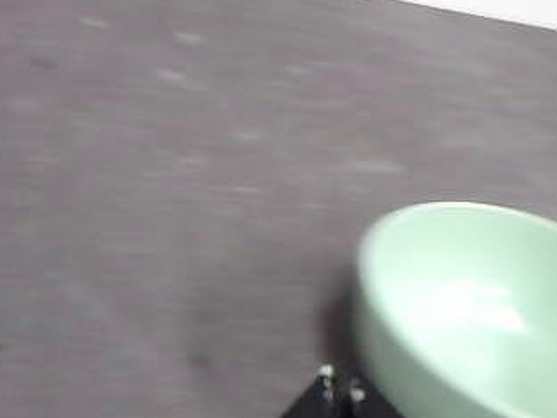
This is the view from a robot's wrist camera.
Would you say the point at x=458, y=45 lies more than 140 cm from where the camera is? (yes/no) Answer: No
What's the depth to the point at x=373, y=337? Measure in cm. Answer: 28 cm
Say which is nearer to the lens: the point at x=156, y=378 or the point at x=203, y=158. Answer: The point at x=156, y=378
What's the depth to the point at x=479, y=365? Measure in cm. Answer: 34 cm
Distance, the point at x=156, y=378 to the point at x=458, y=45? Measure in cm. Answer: 54 cm
